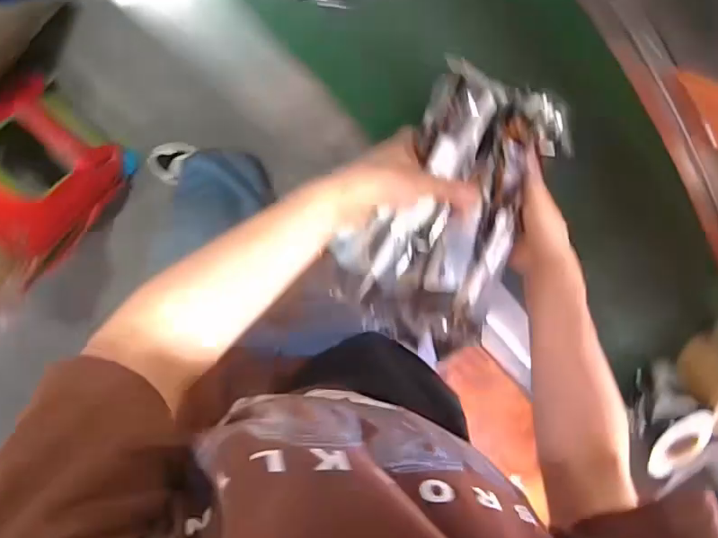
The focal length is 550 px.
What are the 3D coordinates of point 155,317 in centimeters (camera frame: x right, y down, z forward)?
(-13.2, 3.3, 34.4)

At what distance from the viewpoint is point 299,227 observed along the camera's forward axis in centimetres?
42.2

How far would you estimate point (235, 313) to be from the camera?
0.379 metres

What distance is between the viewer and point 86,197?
100.9 cm

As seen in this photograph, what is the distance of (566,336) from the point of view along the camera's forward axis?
1.572 feet

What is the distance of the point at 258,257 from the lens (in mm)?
406

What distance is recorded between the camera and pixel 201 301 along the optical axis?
370mm

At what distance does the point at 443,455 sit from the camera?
29.1cm

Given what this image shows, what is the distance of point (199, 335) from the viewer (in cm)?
35.4

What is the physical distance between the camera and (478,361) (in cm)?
80.2
